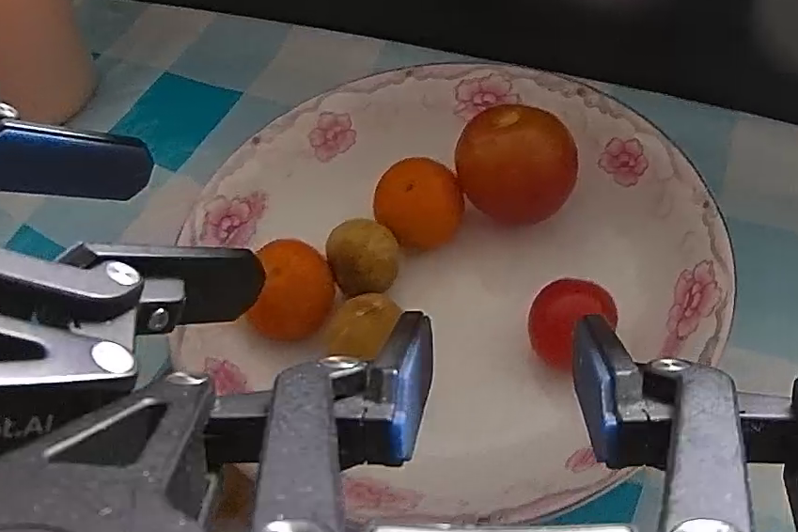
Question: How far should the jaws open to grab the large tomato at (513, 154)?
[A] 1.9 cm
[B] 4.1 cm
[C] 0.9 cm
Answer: [B]

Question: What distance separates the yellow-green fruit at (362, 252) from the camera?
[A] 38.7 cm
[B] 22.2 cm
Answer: [B]

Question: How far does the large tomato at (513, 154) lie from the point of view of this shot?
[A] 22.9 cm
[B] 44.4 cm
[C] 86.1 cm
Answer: [A]

